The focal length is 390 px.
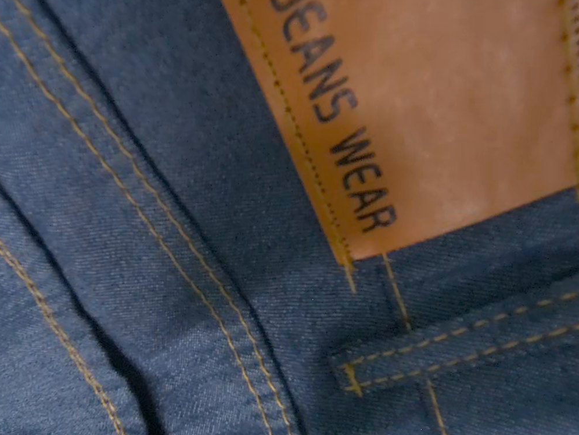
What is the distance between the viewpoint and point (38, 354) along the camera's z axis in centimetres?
11.1

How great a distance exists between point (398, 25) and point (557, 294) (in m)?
0.061

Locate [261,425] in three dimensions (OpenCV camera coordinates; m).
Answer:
(-0.008, 0.058, 0.112)

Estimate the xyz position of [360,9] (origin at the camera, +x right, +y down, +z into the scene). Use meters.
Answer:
(0.011, -0.035, 0.082)

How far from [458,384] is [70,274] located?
0.104m

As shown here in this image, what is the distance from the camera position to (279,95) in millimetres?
86

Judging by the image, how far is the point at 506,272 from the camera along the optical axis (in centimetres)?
10.1

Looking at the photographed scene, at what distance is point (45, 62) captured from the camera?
8.4 cm

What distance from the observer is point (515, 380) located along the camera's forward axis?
0.324ft

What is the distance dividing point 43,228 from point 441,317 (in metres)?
0.105

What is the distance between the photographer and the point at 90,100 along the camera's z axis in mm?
88

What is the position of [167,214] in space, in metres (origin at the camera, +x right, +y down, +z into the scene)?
(-0.032, -0.001, 0.099)

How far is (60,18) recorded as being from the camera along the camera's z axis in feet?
0.273

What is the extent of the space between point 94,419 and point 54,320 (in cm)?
3.6

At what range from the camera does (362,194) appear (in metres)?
0.094

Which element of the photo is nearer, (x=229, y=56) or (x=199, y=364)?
(x=229, y=56)

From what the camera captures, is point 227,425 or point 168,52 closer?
point 168,52

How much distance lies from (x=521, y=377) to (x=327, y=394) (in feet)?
0.139

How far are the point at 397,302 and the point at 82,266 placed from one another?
0.278ft

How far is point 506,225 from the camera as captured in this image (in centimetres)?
9.8
